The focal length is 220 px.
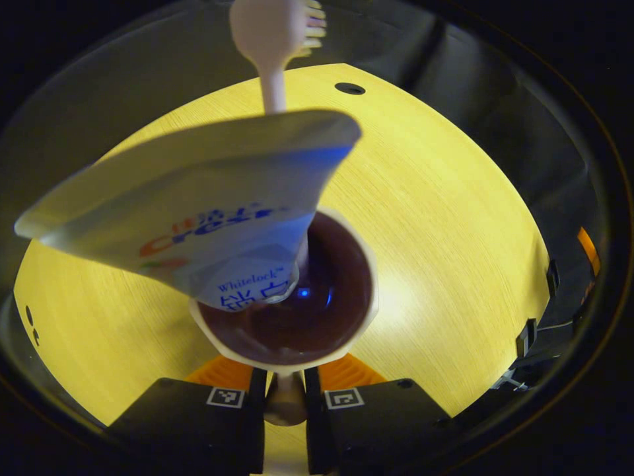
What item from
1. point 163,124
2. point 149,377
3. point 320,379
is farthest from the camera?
point 163,124

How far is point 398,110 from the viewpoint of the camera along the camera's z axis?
10.67 inches

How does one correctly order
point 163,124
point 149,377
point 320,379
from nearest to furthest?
point 320,379
point 149,377
point 163,124

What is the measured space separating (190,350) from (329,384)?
0.505 ft

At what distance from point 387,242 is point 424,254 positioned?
0.151 ft

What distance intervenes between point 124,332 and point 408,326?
29.8cm

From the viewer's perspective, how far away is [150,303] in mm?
152

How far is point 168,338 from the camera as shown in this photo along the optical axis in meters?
0.14

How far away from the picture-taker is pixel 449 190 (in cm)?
22.2

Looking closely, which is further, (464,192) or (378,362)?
(464,192)

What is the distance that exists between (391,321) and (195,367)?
19.3cm

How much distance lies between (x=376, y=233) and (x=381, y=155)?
11.3 cm

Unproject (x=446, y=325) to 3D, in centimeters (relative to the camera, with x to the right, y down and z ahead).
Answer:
(14.2, 10.1, 17.5)

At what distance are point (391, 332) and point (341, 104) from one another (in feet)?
1.10

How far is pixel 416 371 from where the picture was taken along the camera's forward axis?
0.15m

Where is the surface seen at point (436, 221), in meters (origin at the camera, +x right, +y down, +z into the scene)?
(0.137, -0.022, 0.213)

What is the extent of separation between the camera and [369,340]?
0.544 feet

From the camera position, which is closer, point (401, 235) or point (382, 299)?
point (382, 299)

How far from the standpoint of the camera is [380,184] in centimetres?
21.9

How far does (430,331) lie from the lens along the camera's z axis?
17.2cm

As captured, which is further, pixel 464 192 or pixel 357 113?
pixel 357 113

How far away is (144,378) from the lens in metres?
0.12

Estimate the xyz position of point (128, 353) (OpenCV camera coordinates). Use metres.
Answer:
(-0.203, 0.147, 0.127)
